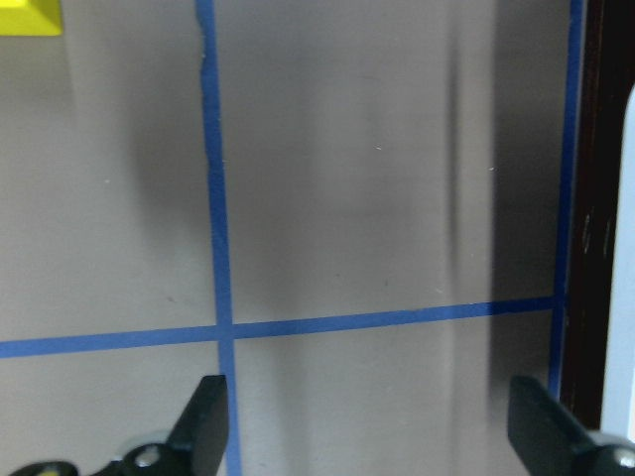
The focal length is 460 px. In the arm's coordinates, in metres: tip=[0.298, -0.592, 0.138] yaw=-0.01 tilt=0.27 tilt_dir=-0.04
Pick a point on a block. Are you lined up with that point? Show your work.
Block: at (23, 17)
Spot straight below the gripper: (289, 252)
Gap right in the image: about -0.127 m
Gap up in the image: about 0.130 m
Image right, in the arm's axes = (cos(yaw), sin(yaw)) = (cos(-0.01), sin(-0.01)) = (1.000, -0.010)
Image up, in the arm's axes = (-sin(yaw), cos(yaw)) = (0.010, 1.000)
Move = gap right * image right + gap up * image up = -0.127 * (1.000, -0.010) + 0.130 * (0.010, 1.000) = (-0.126, 0.131) m
New position = tip + move = (0.298, -0.592) + (-0.126, 0.131) = (0.172, -0.461) m
Length of the move = sqrt((-0.126)^2 + 0.131^2) = 0.182 m
Lined up (within 0.02 m)? 0.182 >= 0.02, so no
